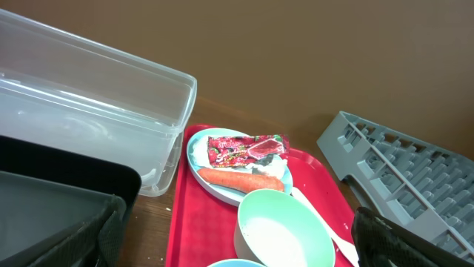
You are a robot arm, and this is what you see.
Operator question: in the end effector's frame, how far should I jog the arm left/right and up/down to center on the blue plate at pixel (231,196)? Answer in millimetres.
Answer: 9 millimetres to the left; 160 millimetres down.
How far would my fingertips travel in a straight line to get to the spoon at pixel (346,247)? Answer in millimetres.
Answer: 319 millimetres.
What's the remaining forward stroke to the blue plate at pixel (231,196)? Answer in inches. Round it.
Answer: 8 inches.
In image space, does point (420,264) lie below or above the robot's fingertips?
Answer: Below.
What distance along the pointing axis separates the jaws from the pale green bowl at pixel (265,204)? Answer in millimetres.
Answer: 176 millimetres.
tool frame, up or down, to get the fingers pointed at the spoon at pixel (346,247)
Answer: Down.
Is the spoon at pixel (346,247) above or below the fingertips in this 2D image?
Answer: Below.
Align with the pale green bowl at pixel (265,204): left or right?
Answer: Right.
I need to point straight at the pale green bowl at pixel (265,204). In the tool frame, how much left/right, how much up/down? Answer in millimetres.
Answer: 38 millimetres to the right; 152 millimetres down.
